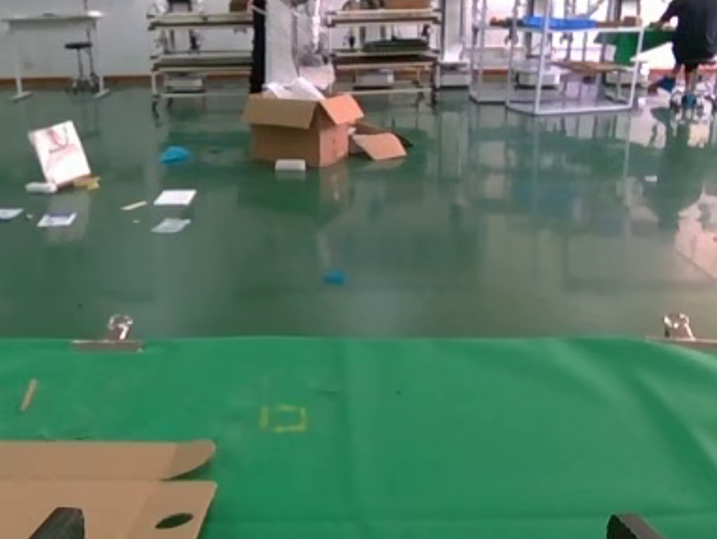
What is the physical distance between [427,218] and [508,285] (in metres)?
0.83

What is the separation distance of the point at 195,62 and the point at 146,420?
631.3 cm

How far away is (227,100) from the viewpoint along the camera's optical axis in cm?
659.7

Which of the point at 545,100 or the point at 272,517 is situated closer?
the point at 272,517

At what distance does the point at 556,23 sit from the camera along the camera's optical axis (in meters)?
6.24

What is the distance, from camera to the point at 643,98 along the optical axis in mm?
7052

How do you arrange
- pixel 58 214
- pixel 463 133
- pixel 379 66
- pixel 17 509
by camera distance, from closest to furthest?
pixel 17 509, pixel 58 214, pixel 463 133, pixel 379 66

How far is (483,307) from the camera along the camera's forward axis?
2.87 meters

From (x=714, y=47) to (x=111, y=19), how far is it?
207.97 inches

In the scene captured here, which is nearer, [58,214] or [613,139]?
[58,214]

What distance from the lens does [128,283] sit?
9.412ft

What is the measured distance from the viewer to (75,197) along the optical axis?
3.85 metres

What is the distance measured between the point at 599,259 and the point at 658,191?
52.40 inches

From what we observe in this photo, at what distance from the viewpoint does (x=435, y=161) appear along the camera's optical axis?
478.3 cm

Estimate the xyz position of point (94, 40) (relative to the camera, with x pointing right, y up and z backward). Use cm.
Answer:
(-256.0, 222.2, -679.9)

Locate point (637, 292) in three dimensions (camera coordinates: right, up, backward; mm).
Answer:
(1140, -91, -3118)

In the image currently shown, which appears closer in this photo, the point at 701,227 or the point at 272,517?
the point at 272,517

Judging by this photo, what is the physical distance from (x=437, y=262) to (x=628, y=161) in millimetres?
2438

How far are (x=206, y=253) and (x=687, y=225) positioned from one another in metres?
2.50

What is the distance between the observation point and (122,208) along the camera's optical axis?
3.71 metres

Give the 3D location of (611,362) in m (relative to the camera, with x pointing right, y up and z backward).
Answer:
(0.243, -0.088, -0.736)

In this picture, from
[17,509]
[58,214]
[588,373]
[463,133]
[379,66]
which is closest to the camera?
[17,509]

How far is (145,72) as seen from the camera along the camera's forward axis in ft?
22.96
